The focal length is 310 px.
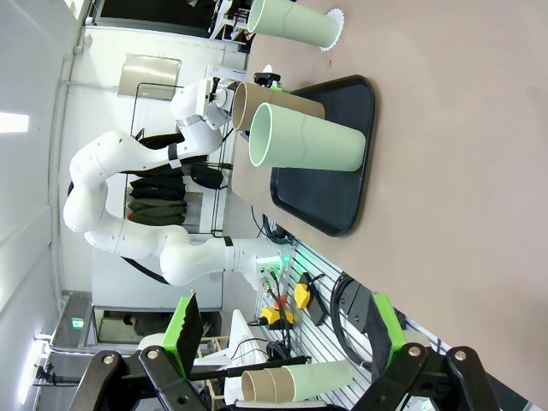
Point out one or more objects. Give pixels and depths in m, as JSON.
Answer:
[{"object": "white scalloped coaster", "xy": [337, 14], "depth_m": 0.516}]

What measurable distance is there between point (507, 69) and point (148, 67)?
14.224ft

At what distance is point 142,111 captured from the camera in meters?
3.78

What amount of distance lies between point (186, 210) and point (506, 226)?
159.52 inches

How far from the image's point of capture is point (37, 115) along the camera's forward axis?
267.5 centimetres

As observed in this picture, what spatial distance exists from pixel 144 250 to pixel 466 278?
0.87 meters

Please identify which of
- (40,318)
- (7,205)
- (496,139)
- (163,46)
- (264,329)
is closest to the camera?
(496,139)

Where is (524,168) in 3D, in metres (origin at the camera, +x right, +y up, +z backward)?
(0.233, 0.043, -0.222)

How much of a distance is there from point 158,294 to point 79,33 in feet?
12.74

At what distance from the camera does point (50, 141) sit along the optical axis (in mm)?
3225

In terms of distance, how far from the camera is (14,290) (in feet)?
7.52

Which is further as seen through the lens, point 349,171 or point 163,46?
point 163,46

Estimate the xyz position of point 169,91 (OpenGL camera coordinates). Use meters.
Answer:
(-1.426, 1.663, -3.815)

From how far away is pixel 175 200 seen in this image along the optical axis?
3.95 metres

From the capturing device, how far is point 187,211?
4321 mm

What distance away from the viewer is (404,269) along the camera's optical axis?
1.202 ft

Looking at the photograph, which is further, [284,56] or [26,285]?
[26,285]

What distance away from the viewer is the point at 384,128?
1.353 ft
